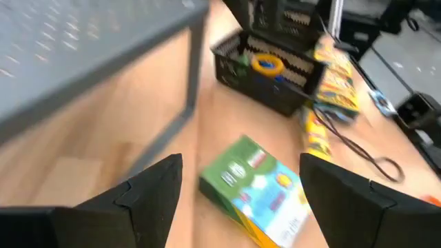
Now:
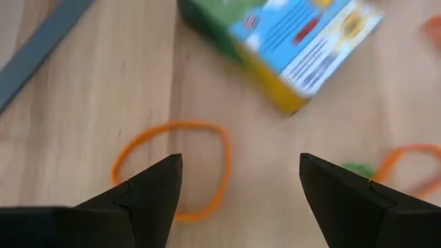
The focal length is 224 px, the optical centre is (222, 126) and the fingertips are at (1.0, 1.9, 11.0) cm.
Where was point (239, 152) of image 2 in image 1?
out of view
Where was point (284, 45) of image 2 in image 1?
[266, 212]
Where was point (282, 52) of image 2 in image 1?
[265, 217]
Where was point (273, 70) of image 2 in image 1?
[261, 229]
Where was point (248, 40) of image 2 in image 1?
[244, 209]
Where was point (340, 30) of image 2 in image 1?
[297, 199]
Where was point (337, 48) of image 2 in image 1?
[297, 213]
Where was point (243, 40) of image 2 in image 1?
[242, 210]
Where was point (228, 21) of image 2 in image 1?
[232, 196]
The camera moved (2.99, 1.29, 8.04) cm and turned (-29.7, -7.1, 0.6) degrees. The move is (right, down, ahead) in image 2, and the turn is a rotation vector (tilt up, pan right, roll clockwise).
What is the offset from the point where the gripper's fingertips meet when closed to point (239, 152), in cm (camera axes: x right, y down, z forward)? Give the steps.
Match in image 1: out of view, so can't triangulate
Depth ≈ 13.0 cm
Right of the camera = (x - centre x) * depth / focal length = (239 - 222) * 13.0 / 224 = 1.0 cm
Down from the camera = (y - centre y) * depth / focal length = (152 - 126) * 13.0 / 224 = 1.5 cm
From the fingertips = (right, down, depth) - fingertips = (1.0, 1.5, 13.0) - (1.0, 1.9, 11.0) = (0.0, -0.4, 2.0) cm
Between the fingers? no
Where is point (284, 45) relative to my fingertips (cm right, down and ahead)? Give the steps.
Match in image 1: (266, 212)
Lens distortion: small
Without the rotation = (266, 212) rotated by (29.7, 7.1, -0.6) degrees = (293, 92)
Shift in y = 92 - 45 = 47 px
Pixels from centre = 92 - 126 = -34 px
Depth = (focal length * move down - pixels from centre * move ahead) / shift = (224 * 1.29 - (-34) * 8.04) / 47 = (288.96 - (-273.36)) / 47 = 562.32 / 47 = 12.0 cm
Right of the camera = (x - centre x) * depth / focal length = (284 - 222) * 12.0 / 224 = 3.3 cm
Down from the camera = (y - centre y) * depth / focal length = (45 - 126) * 12.0 / 224 = -4.3 cm
From the fingertips = (right, down, depth) - fingertips = (3.3, -4.3, 12.0) - (1.0, 1.9, 11.0) = (2.3, -6.2, 1.0) cm
Between the fingers? no
